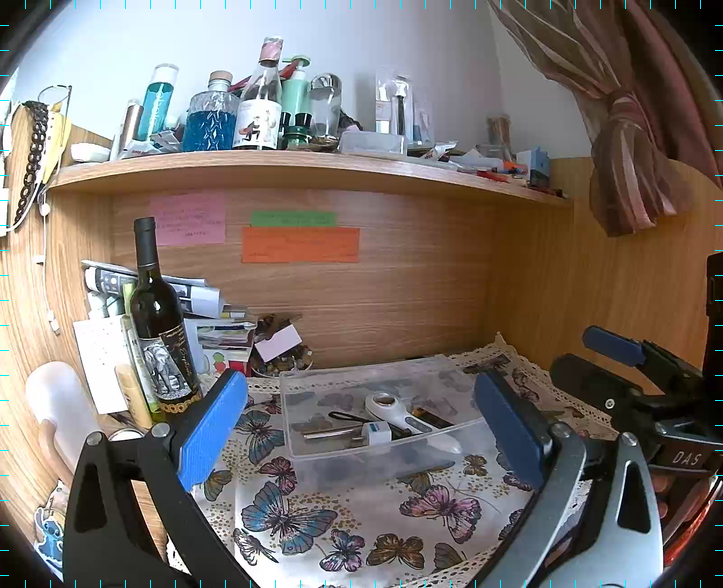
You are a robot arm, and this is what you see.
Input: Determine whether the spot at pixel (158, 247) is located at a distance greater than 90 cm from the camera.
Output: no
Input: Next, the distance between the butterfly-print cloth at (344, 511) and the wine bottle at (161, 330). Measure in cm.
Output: around 27.6 cm
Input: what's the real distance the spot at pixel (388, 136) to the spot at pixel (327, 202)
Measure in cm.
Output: around 23.9 cm
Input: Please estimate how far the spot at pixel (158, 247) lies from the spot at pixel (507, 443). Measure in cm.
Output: around 51.6 cm
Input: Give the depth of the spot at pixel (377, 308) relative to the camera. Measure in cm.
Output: around 53.4 cm
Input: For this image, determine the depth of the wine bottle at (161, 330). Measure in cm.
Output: around 24.9 cm
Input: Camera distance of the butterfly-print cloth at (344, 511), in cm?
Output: around 21.9 cm
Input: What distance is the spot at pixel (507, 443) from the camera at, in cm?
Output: around 7.4 cm
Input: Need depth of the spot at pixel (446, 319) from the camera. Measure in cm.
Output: around 58.9 cm
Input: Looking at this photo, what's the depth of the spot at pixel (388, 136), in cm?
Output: around 22.8 cm
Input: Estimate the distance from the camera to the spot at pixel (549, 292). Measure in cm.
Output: around 42.3 cm
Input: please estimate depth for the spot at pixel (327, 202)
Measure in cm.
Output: around 45.2 cm
